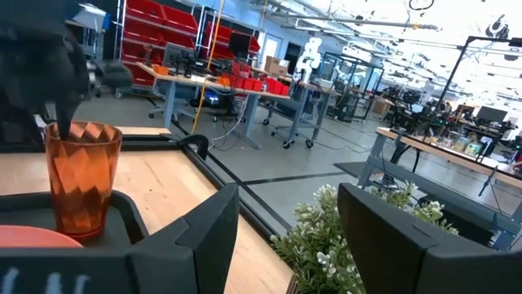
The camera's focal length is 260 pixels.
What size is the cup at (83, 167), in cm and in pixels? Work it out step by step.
Physical span ≈ 17.4 cm
Edges: (83, 122), (83, 239)
Span in the image = 239 - 122 = 117 px
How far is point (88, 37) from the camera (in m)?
3.51
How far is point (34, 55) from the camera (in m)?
0.25
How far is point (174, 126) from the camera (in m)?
3.29
